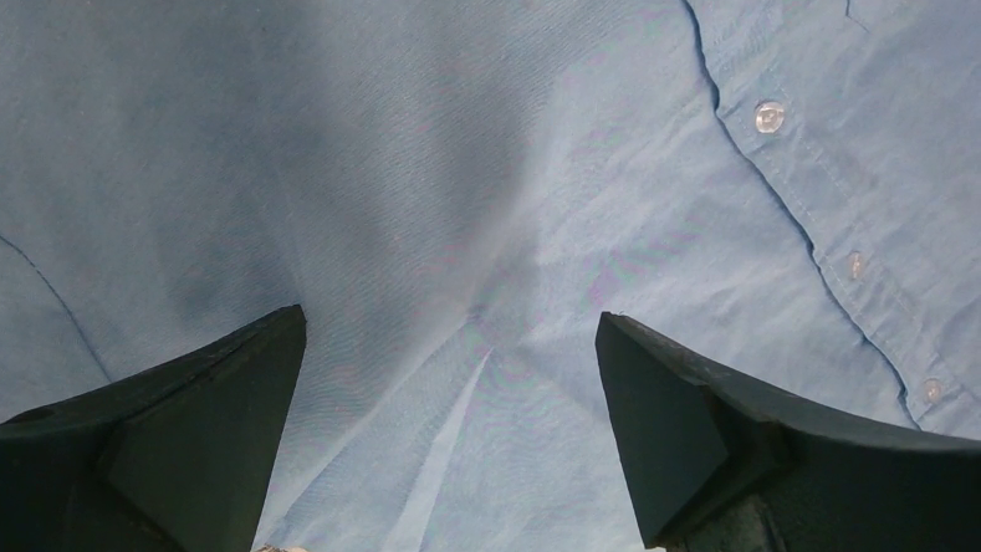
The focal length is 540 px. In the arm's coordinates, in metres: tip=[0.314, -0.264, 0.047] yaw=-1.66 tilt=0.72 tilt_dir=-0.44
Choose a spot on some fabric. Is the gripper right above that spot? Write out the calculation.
Fabric: pixel (437, 148)
Going straight down, the gripper lands at: (420, 296)
Error right in the image ≈ 0.007 m
Error up in the image ≈ 0.049 m
Image right, in the arm's axes = (cos(yaw), sin(yaw)) = (cos(-1.66), sin(-1.66)) = (-0.089, -0.996)
Image up, in the arm's axes = (-sin(yaw), cos(yaw)) = (0.996, -0.089)
Move = error right × image right + error up × image up = 0.007 × (-0.089, -0.996) + 0.049 × (0.996, -0.089) = (0.048, -0.011) m
New position = tip + move = (0.314, -0.264) + (0.048, -0.011) = (0.362, -0.275) m
Distance to move = √(0.048² + (-0.011)²) = 0.049 m
Lined up (within 0.02 m)? 0.049 ≥ 0.02, so no
